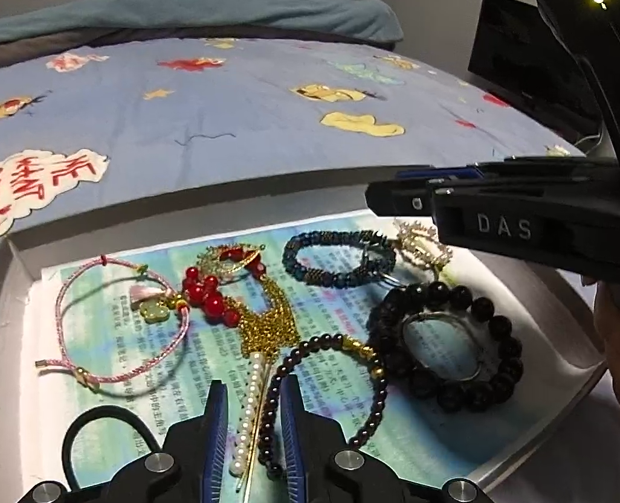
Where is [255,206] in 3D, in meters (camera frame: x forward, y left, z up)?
(0.225, 0.032, 0.028)

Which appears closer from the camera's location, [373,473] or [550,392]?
[373,473]

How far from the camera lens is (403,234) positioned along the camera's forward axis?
0.25 m

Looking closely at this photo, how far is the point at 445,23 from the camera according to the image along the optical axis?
5.531ft

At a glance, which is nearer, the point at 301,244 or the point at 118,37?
the point at 301,244

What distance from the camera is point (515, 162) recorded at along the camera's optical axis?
0.17m

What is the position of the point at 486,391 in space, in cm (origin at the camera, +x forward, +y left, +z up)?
(15.0, -8.4, -6.1)

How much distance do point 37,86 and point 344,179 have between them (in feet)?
1.94

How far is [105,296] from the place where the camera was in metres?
0.17

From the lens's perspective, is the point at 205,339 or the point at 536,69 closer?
the point at 205,339

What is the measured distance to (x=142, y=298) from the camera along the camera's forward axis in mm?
171

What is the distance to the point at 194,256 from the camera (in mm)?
202

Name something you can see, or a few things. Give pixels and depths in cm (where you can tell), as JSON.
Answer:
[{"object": "pink cord bracelet", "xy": [120, 316]}, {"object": "black hair tie", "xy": [103, 432]}, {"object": "dark purple bead bracelet", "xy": [334, 376]}, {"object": "shallow white box", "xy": [14, 287], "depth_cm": 14.9}, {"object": "blue bead bracelet", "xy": [336, 256]}, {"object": "big black bead bracelet", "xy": [448, 341]}]

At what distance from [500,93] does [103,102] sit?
65.32 inches

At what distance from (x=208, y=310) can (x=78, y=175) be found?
0.19 metres

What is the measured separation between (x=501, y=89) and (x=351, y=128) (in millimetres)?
1491

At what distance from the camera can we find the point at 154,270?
0.618 feet

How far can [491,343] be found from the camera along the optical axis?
7.36 inches
